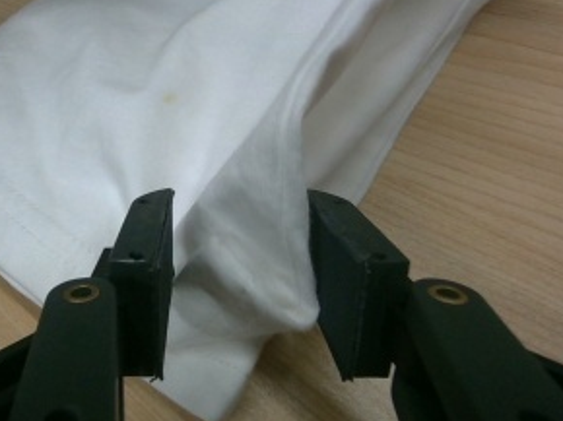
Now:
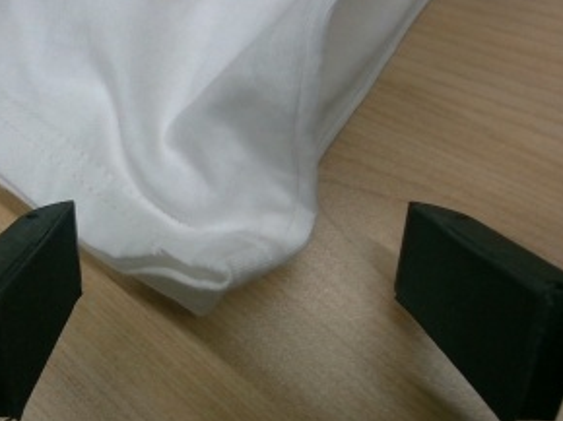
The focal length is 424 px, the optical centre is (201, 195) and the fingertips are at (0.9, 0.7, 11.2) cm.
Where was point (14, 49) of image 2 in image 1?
[30, 150]
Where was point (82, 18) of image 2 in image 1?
[94, 123]
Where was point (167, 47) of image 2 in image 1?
[176, 147]
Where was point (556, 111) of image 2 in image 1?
[553, 207]
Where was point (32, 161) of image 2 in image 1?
[47, 268]
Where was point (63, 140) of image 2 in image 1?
[77, 244]
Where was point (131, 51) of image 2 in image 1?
[141, 151]
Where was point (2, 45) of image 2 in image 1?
[19, 149]
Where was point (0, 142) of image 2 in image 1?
[17, 248]
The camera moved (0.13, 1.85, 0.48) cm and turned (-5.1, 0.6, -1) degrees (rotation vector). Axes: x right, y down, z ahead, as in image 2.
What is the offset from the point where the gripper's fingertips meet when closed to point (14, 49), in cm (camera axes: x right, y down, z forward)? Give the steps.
In image 1: (30, 150)
Lens distortion: small
Without the rotation = (30, 150) rotated by (5.1, -0.6, 1) degrees = (24, 108)
Disparity in y = 108 − 49 = 59 px
Pixels from centre = 108 − 195 = -87 px
Depth = (focal length × move down − pixels from centre × move ahead) / disparity = (424 × 1.85 − (-87) × 0.48) / 59 = (784.4 − (-41.76)) / 59 = 826.16 / 59 = 14.0 cm
Right of the camera = (x − centre x) × depth / focal length = (14 − 201) × 14.0 / 424 = -6.2 cm
Down from the camera = (y − centre y) × depth / focal length = (49 − 195) × 14.0 / 424 = -4.8 cm
Offset = (right, down, depth) − fingertips = (-6.2, -4.8, 14.0) − (0.9, 0.7, 11.2) = (-7.1, -5.5, 2.8) cm
Between the fingers? no
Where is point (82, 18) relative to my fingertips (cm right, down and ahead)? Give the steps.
In image 1: (94, 123)
Lens distortion: small
Without the rotation = (94, 123) rotated by (5.1, -0.6, 1) degrees = (89, 81)
Disparity in y = 81 − 18 = 63 px
Pixels from centre = 81 − 195 = -114 px
Depth = (focal length × move down − pixels from centre × move ahead) / disparity = (424 × 1.85 − (-114) × 0.48) / 63 = (784.4 − (-54.72)) / 63 = 839.12 / 63 = 13.3 cm
Right of the camera = (x − centre x) × depth / focal length = (82 − 201) × 13.3 / 424 = -3.7 cm
Down from the camera = (y − centre y) × depth / focal length = (18 − 195) × 13.3 / 424 = -5.6 cm
Offset = (right, down, depth) − fingertips = (-3.7, -5.6, 13.3) − (0.9, 0.7, 11.2) = (-4.6, -6.3, 2.1) cm
Between the fingers? no
